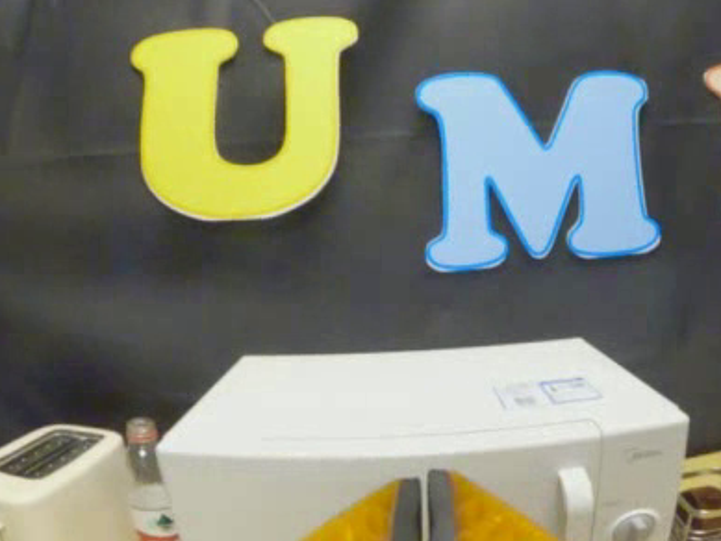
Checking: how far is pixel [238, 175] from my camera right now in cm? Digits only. 81.8
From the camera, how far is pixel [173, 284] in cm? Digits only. 82.3
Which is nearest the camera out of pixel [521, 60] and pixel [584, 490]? pixel [584, 490]
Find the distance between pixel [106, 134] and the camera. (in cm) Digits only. 81.3
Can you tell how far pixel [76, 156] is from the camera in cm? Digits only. 81.1
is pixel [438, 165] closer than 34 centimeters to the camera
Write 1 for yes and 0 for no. 0
